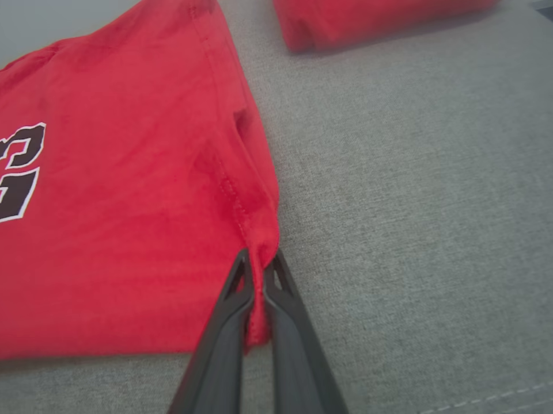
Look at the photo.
(1) How far into the scene is point (320, 328), counting from the camera?
Solution: approximately 11.2 cm
(2) What is the direct line distance between point (298, 245) and point (408, 200)?
Solution: approximately 5.3 cm
(3) Compared to point (81, 395), how much farther from the lens is point (539, 87)?
Solution: approximately 3.7 cm
(4) In terms of distance to the camera, which is greater: point (298, 245) or point (88, 39)?
Solution: point (88, 39)
(5) Estimate how far from the lens point (257, 61) is.
Solution: approximately 20.6 cm
